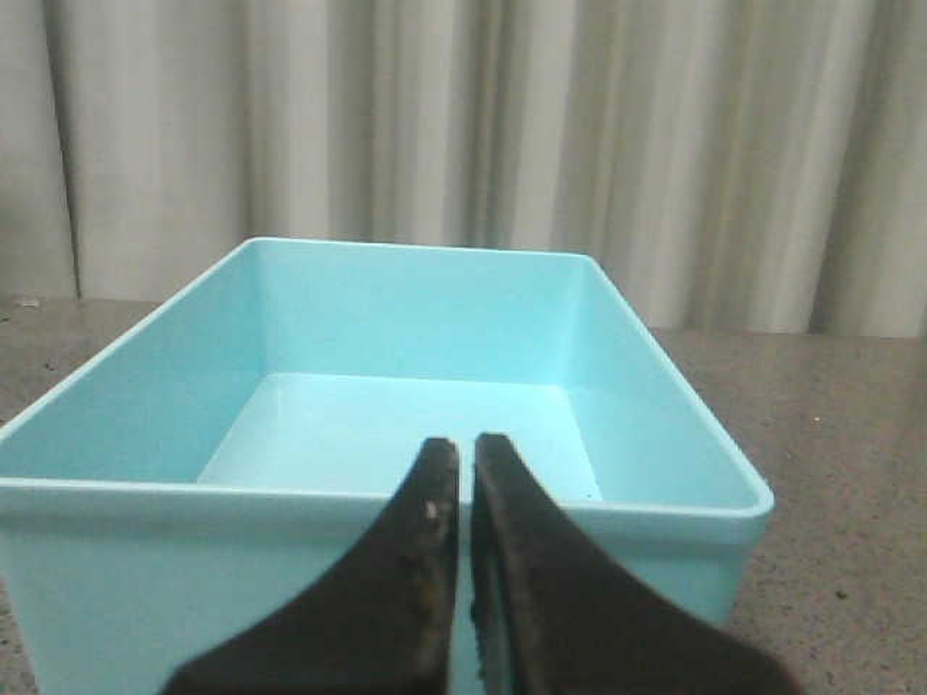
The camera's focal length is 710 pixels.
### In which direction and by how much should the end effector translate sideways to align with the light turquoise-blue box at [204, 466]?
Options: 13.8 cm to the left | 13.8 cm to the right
13.8 cm to the left

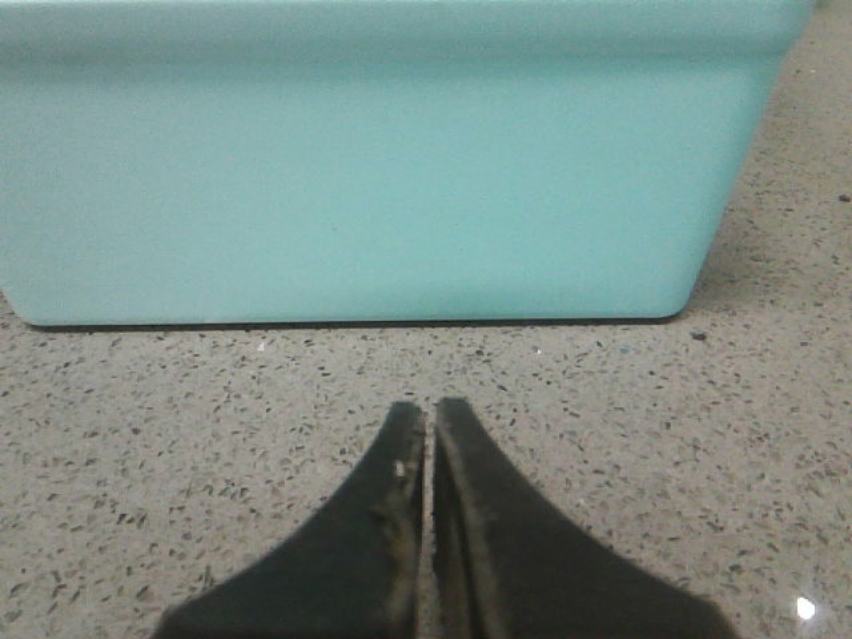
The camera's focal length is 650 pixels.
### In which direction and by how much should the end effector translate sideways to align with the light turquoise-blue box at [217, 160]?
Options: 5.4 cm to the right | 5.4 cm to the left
5.4 cm to the left

